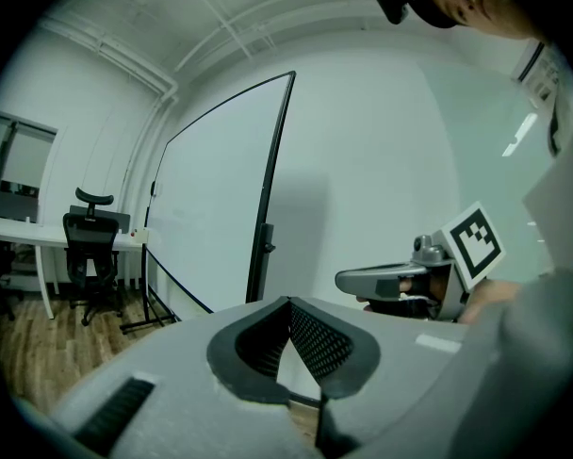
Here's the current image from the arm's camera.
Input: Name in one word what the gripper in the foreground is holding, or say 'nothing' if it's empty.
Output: Nothing
Input: Find the distance between the point @ (x=219, y=197) and the camera. Use cm.
Output: about 42.9 cm
Input: Tell me the distance from the camera to point (x=389, y=284). Use cm.
Output: about 13.1 cm
Input: Calculate the distance from the point @ (x=219, y=197) to point (x=240, y=268). Use cm.
Output: about 23.8 cm
Input: Point (x=169, y=195) and point (x=215, y=307): which of them is farther from the lens?
Output: point (x=169, y=195)
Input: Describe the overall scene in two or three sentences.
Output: A wide-angle view shows a bright office-like room with white walls, a wood-look floor and a large black-framed whiteboard on a stand. A desk and a black office chair are on the left, while on the right a person's hand holds a grey device with a black-and-white square marker. Dark textured gripper fingers are in the foreground.
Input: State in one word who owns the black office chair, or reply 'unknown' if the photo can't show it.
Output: Unknown
